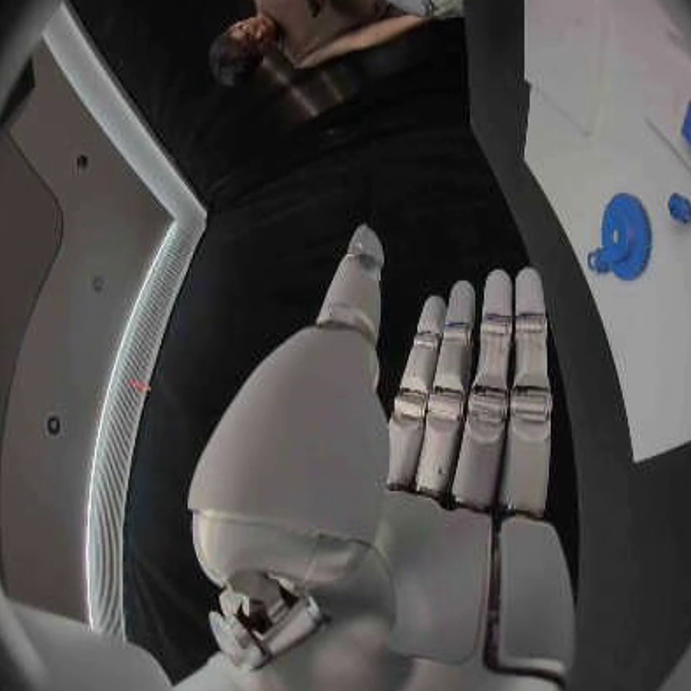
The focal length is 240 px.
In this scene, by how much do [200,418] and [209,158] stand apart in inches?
53.08

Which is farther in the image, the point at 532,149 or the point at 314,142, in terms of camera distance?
the point at 314,142

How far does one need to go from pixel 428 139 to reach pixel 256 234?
0.95m

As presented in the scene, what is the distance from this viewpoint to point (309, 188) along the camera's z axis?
3.760ft

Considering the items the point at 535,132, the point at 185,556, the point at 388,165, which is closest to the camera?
the point at 535,132

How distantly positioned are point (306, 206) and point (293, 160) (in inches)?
17.46

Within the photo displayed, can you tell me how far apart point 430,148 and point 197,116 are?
1368mm

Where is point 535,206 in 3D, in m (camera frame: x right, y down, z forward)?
(0.294, -0.179, 0.275)

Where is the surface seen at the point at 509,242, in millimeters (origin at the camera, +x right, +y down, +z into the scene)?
(505, -261, 607)

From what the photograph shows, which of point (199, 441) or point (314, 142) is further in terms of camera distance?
point (314, 142)

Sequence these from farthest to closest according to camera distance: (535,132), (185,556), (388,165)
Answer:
1. (388,165)
2. (185,556)
3. (535,132)

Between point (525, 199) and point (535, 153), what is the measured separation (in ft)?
0.28

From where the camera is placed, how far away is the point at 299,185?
1.21 metres

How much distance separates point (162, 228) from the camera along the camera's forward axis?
1.30 metres

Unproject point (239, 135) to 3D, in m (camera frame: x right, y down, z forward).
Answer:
(-0.665, -1.018, 1.174)

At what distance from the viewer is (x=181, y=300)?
4.400ft

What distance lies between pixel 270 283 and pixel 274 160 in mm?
798

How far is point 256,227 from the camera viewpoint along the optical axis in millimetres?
1220

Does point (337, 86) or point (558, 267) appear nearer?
point (558, 267)

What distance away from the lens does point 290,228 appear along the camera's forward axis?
1.07 metres

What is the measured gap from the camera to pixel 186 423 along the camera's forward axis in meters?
0.92

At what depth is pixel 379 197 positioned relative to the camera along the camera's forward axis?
35.74 inches

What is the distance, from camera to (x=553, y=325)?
10.96 inches
